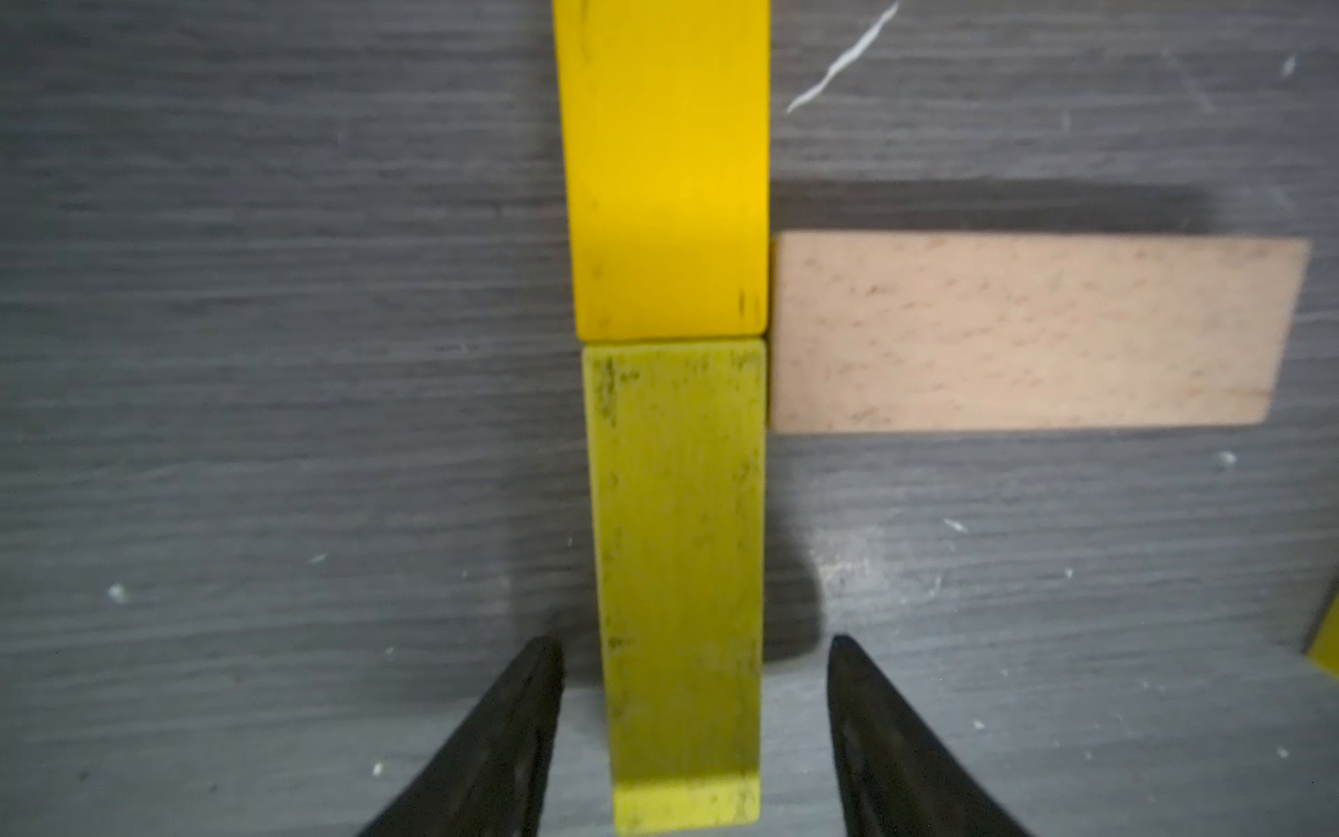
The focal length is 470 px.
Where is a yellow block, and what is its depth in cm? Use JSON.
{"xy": [662, 65], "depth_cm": 5.8}
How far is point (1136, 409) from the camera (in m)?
0.077
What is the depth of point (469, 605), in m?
0.089
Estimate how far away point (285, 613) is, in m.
0.086
